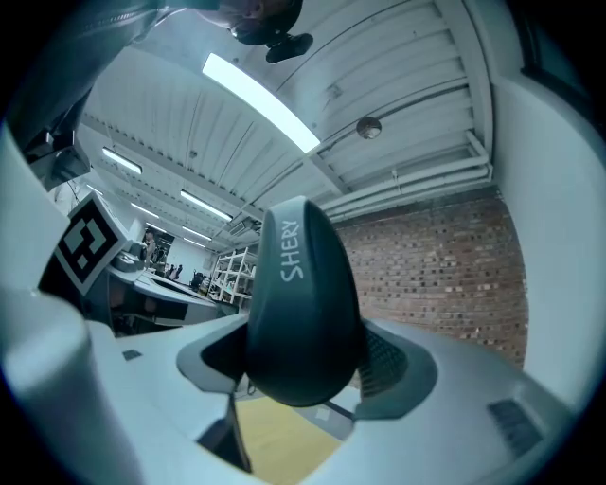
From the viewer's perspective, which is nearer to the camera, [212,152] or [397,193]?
[397,193]

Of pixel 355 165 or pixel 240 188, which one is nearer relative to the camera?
pixel 355 165

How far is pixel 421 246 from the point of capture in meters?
1.245

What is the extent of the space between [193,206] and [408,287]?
16.025 feet

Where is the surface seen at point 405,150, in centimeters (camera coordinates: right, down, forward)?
(108.5, -103.2, 119.8)

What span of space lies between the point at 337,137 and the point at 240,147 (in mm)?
1229

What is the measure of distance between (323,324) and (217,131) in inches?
88.35

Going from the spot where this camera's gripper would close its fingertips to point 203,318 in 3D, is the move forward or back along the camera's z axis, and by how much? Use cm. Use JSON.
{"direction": "forward", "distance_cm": 2.6}

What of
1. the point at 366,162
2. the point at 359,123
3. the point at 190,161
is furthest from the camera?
the point at 190,161

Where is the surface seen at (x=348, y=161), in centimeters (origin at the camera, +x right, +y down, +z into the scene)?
(52.2, -101.4, 155.5)

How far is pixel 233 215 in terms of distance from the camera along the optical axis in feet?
11.057

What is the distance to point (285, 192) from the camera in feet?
7.684

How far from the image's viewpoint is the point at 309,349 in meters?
0.083

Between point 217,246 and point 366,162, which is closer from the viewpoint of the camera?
point 366,162

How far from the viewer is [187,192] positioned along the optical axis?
2.113 meters

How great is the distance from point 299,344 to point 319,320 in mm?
22

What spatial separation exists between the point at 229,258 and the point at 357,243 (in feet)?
10.162

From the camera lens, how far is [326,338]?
0.085m

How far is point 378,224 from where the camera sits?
1710 millimetres

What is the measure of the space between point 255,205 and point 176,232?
3690mm

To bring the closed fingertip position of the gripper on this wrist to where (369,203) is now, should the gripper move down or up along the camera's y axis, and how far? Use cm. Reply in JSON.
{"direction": "up", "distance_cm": 55.9}

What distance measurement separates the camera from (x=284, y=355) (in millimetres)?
83

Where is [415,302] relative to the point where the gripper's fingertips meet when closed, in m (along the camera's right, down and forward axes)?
(1.042, 0.496, 1.000)

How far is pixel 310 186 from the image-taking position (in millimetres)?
2091

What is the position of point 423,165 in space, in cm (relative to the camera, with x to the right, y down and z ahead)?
(138.9, -94.0, 127.2)

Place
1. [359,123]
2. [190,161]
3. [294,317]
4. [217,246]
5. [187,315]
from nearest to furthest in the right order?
1. [294,317]
2. [187,315]
3. [359,123]
4. [190,161]
5. [217,246]

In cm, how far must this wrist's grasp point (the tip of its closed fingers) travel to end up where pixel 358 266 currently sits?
173.0
